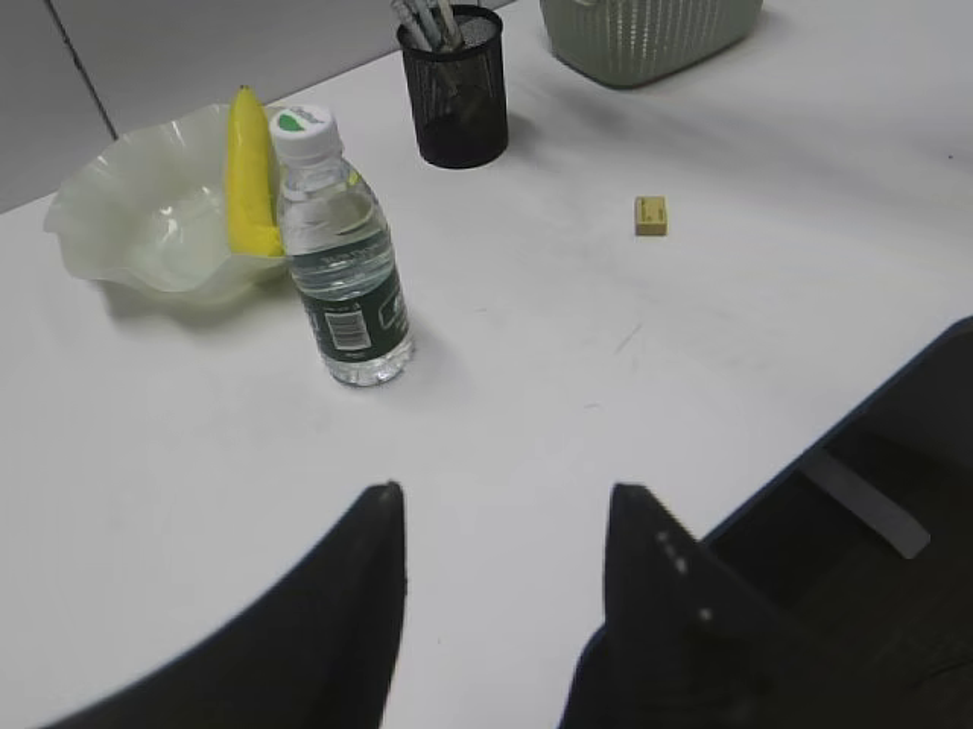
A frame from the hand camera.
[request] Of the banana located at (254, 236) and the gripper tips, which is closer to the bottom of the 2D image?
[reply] The gripper tips are nearer the bottom of the 2D image than the banana located at (254, 236).
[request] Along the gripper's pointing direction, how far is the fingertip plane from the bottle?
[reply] 27.6 centimetres along the approach axis.
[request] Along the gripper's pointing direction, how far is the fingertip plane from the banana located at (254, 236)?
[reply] 40.2 centimetres along the approach axis.
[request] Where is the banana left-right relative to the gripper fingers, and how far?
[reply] 16.4 centimetres left to line up with the banana.
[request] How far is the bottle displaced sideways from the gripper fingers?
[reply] I'd say 8.3 centimetres left.
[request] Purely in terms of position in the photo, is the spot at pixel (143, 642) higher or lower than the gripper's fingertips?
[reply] The spot at pixel (143, 642) is lower in the photo.
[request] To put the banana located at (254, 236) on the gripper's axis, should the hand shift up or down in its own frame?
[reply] Shift down.
